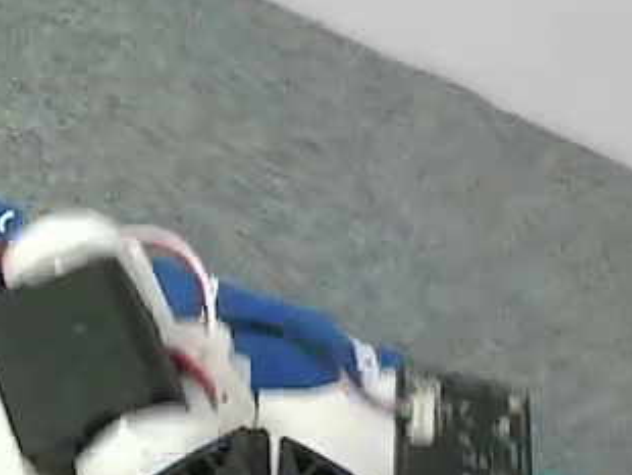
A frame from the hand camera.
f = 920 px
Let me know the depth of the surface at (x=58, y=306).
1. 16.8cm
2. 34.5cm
1
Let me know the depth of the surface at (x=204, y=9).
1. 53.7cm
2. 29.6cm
1
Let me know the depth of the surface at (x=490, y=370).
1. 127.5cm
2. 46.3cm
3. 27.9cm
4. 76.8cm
2
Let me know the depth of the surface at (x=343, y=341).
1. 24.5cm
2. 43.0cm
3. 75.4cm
2
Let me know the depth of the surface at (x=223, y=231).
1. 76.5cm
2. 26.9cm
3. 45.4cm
3
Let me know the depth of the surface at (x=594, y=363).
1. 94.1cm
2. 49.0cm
2
